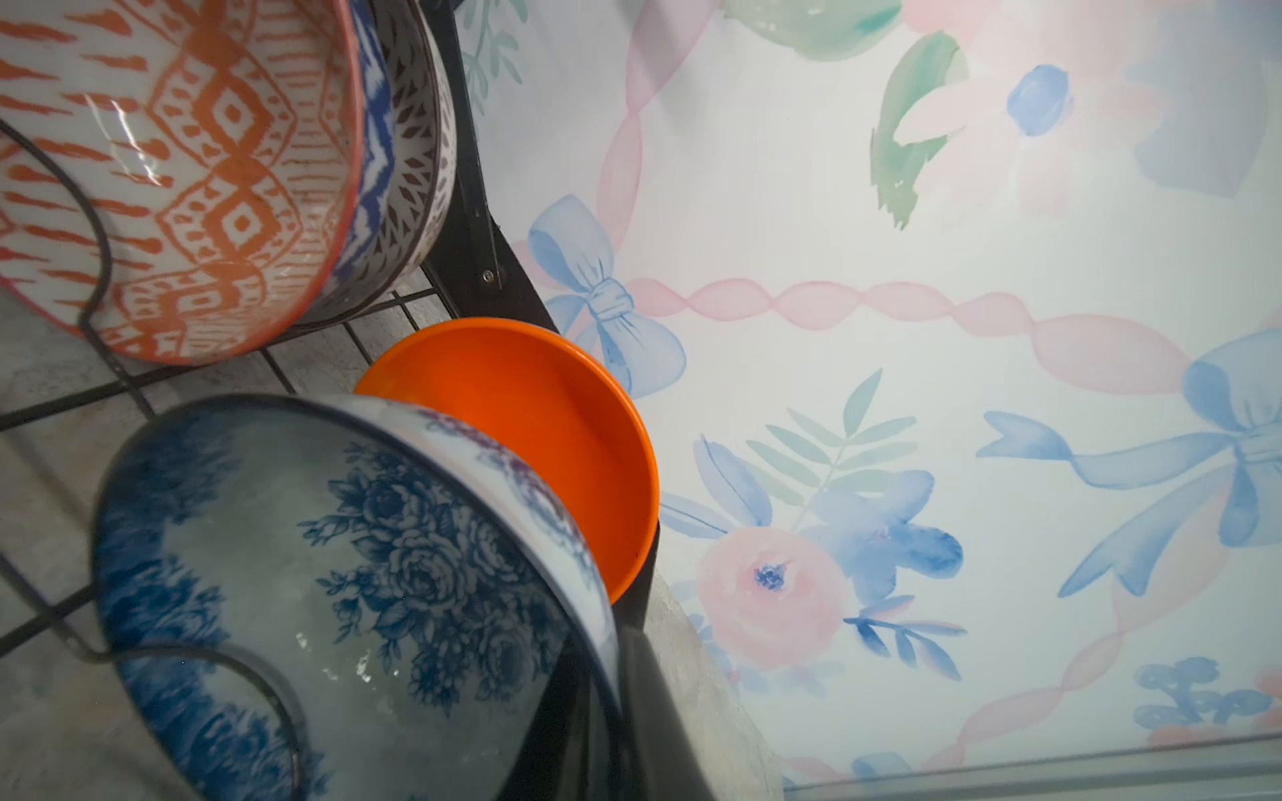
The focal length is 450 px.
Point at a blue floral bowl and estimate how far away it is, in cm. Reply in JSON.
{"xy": [336, 538], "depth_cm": 12.0}
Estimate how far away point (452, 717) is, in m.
0.127
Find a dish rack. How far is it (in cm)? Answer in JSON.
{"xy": [478, 282], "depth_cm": 23.0}
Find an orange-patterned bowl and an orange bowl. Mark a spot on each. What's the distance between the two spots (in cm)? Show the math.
Orange-patterned bowl: pixel (193, 107), depth ≈ 13.9 cm
Orange bowl: pixel (501, 374), depth ≈ 15.9 cm
Offset in the image plane ≈ 11.8 cm
Depth offset = 15.9 − 13.9 = 2.0 cm
Distance = √(offset in the image plane² + depth offset²) = √(11.8² + 2.0²) = 12.0 cm
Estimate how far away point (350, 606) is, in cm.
12.8
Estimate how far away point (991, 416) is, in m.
0.298
